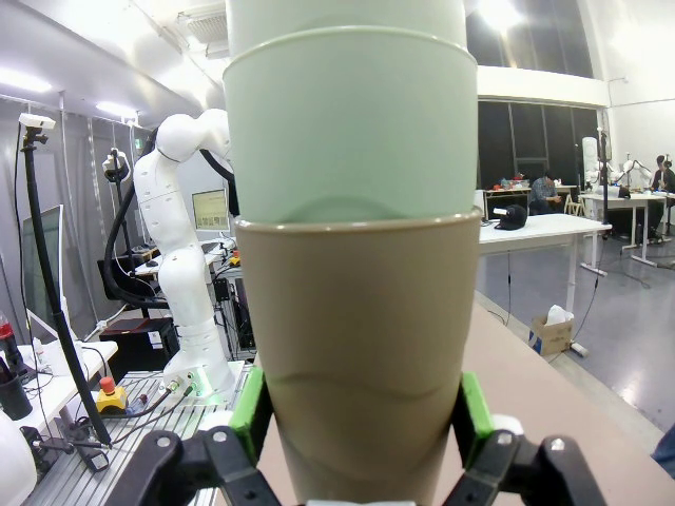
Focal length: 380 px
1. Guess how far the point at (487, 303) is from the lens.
Around 318.1 cm.
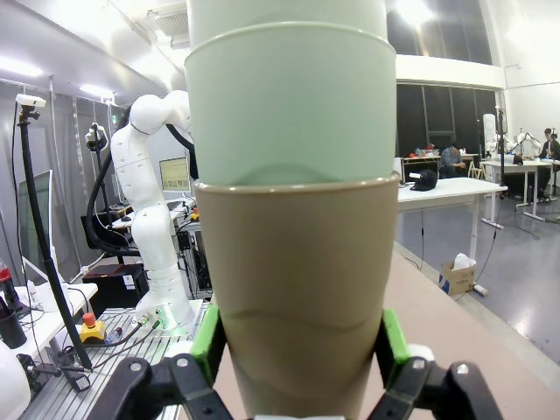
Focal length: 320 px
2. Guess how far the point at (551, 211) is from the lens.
Around 353.4 cm.
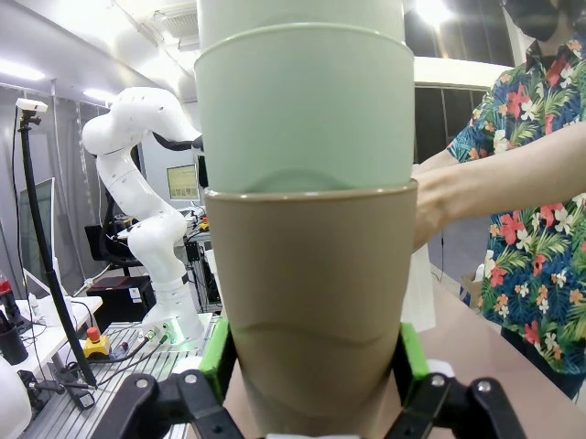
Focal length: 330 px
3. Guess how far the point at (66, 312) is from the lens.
Around 55.9 cm.
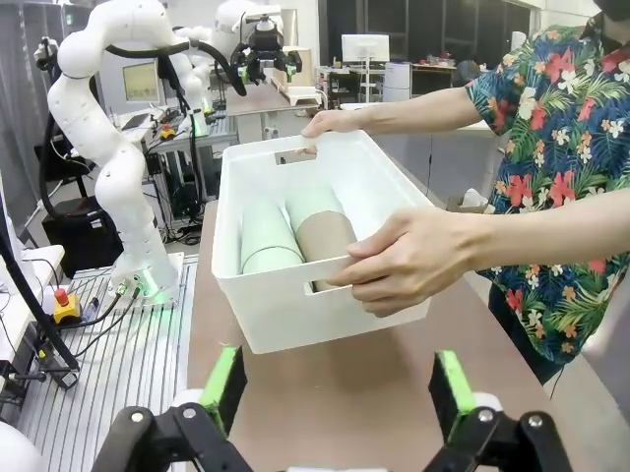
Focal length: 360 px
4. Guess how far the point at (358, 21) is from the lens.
Around 520.0 cm.
